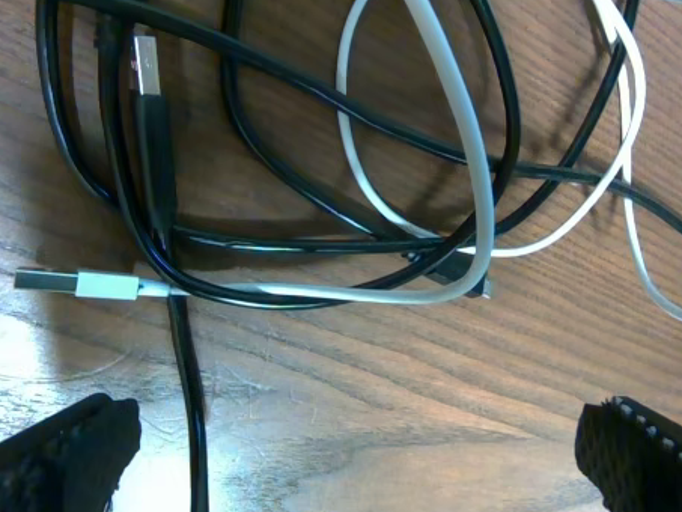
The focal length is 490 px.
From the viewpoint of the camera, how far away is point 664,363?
20.7cm

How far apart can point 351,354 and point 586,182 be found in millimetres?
97

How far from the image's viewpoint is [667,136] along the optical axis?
0.184 m

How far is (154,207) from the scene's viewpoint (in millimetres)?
126

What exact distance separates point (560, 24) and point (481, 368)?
0.400ft

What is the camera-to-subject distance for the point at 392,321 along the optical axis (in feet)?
0.529

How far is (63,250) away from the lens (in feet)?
0.419

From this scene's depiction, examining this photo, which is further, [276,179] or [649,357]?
[649,357]

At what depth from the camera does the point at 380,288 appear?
0.150 m

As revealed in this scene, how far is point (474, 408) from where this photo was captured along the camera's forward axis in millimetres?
179

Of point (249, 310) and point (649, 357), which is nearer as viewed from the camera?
point (249, 310)

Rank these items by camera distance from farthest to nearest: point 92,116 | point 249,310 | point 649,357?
point 649,357 → point 249,310 → point 92,116

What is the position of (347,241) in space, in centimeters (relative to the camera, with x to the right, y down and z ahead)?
(0.2, -0.4, 14.5)

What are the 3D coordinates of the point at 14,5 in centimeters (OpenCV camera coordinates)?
(-7.6, -5.8, 11.5)

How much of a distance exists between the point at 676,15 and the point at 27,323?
236 millimetres

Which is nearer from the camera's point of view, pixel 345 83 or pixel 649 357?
pixel 345 83

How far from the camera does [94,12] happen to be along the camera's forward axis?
4.73 inches

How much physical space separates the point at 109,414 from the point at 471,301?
11.8cm

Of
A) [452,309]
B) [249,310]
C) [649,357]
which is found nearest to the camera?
[249,310]

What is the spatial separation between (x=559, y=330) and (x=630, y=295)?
0.037 meters

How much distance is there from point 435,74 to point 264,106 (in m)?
0.055

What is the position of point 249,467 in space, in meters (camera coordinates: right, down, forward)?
(-0.029, 0.066, 0.155)

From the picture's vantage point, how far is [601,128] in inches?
6.82
